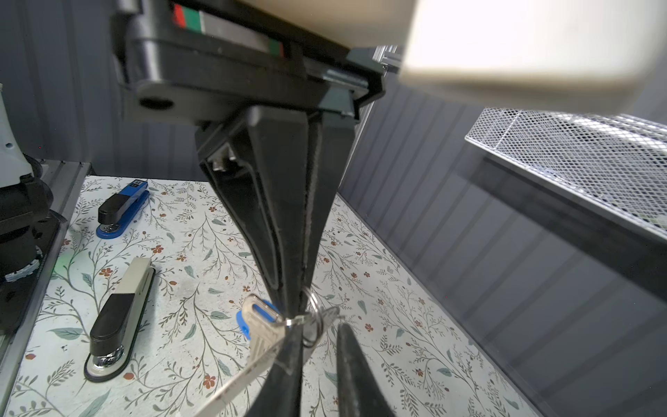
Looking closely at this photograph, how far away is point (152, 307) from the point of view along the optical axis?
0.355m

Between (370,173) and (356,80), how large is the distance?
2.449ft

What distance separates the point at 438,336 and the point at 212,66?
61.1cm

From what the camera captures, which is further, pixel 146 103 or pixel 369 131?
pixel 369 131

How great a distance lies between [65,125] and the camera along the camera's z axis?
1.675ft

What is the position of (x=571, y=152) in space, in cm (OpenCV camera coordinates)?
(38.5, -7.2, 35.9)

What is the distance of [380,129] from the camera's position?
0.796 m

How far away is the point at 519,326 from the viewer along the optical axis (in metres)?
0.493

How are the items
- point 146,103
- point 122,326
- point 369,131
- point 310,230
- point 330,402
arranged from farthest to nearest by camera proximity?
point 369,131 → point 330,402 → point 122,326 → point 310,230 → point 146,103

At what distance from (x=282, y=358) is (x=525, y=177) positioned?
1.991 ft

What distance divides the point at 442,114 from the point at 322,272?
19.60 inches

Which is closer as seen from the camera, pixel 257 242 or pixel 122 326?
pixel 257 242

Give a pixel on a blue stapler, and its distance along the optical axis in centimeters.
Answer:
(124, 208), 44.2 centimeters

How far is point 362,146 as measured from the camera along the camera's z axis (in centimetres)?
86.6

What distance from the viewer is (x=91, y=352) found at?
25.9cm

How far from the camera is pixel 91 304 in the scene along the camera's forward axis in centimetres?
32.9

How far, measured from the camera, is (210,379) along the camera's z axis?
12.13 inches

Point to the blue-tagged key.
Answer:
(258, 319)

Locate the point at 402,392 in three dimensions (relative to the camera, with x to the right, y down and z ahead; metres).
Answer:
(0.134, 0.291, 0.383)
